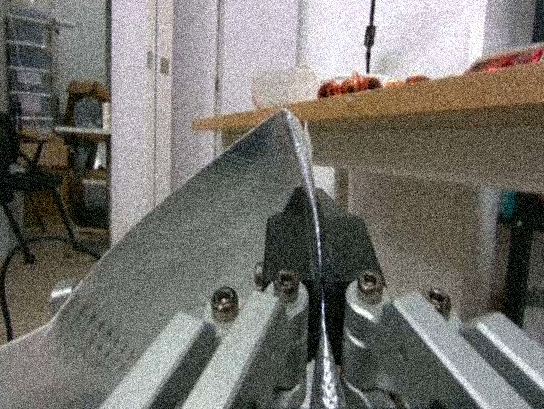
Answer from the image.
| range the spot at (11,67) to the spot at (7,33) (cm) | 24 |
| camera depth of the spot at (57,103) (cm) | 364 |
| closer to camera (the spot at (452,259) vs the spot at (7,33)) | spot at (452,259) |
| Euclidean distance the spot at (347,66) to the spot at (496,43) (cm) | 56 |
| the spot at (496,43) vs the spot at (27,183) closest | spot at (496,43) |
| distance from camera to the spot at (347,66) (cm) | 128 |
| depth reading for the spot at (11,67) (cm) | 312 |
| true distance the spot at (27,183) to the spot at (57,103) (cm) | 189 |
